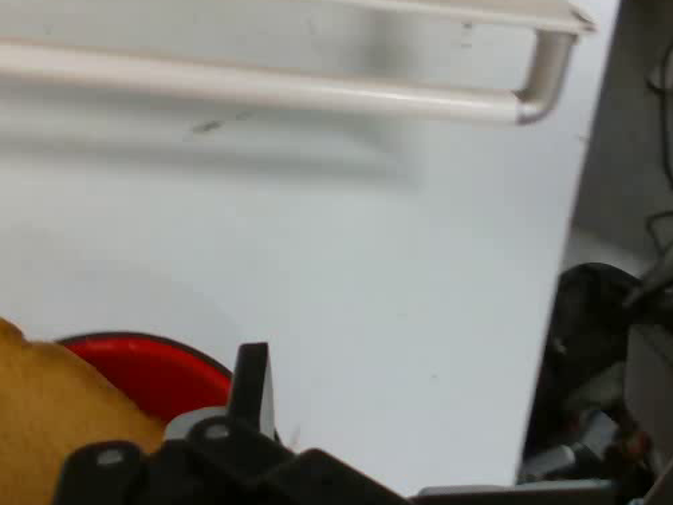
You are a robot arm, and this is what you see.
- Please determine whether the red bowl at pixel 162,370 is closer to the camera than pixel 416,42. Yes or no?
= yes
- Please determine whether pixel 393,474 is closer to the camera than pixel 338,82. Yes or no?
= no
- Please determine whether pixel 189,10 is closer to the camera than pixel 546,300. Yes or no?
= yes
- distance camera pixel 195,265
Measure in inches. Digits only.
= 19.0
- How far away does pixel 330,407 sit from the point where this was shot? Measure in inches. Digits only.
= 20.6
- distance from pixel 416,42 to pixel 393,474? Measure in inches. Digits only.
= 11.1
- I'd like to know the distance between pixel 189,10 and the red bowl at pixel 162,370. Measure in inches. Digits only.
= 8.3
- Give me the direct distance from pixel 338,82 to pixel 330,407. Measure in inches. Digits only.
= 9.1
